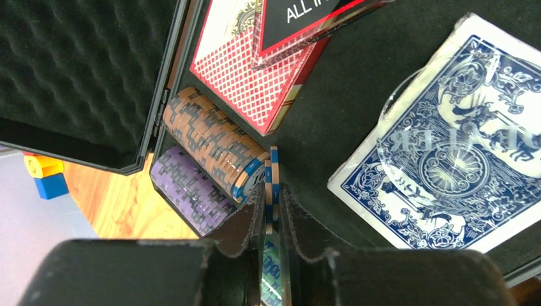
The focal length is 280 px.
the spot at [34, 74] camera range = 0.198 metres
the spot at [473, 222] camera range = 0.108 metres
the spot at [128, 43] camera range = 0.189 metres
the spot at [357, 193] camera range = 0.131 metres
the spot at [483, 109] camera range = 0.092 metres
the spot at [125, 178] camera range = 0.366 metres
